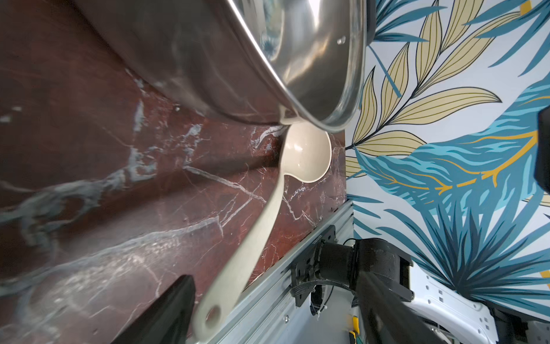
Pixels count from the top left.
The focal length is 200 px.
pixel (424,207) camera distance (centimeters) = 56
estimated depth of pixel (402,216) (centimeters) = 59
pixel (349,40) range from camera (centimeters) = 22
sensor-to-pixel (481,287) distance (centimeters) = 51
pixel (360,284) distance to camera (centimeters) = 9
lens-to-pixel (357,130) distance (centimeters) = 64
